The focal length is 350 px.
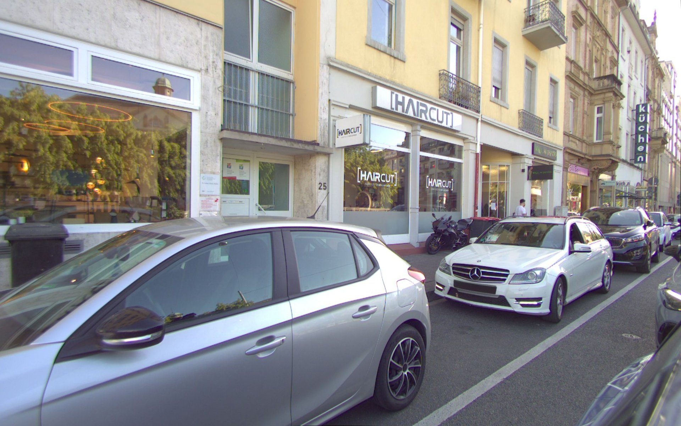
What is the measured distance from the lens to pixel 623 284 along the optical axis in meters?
7.26

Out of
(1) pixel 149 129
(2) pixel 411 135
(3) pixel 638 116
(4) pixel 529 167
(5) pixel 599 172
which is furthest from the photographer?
(3) pixel 638 116

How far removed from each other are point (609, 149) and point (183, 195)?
23630mm

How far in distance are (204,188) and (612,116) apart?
23866 millimetres

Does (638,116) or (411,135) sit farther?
(638,116)

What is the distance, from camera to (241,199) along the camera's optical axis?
744 centimetres

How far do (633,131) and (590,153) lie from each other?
13483 mm

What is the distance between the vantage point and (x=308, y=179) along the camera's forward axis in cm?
795

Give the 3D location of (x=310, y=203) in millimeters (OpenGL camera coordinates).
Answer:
(-576, 120, -7906)

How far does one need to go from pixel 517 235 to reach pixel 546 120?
12.2m

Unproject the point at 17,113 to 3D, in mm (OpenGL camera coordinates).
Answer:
(-10078, 2923, -11163)

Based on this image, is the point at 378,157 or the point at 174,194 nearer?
the point at 174,194

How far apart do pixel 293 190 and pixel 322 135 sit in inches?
57.5

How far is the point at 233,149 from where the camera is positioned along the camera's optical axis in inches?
289

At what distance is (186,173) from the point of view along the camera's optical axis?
6.46 m

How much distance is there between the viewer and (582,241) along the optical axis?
6165 mm

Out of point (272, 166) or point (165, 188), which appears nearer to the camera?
point (165, 188)

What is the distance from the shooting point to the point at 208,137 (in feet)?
20.0

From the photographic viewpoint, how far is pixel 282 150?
7.87 m

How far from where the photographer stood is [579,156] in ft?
64.3

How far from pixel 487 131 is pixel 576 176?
1025 cm

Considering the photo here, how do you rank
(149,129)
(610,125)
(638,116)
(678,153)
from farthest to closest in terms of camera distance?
(678,153)
(638,116)
(610,125)
(149,129)

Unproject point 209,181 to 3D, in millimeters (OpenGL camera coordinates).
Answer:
(-2205, 462, -6150)
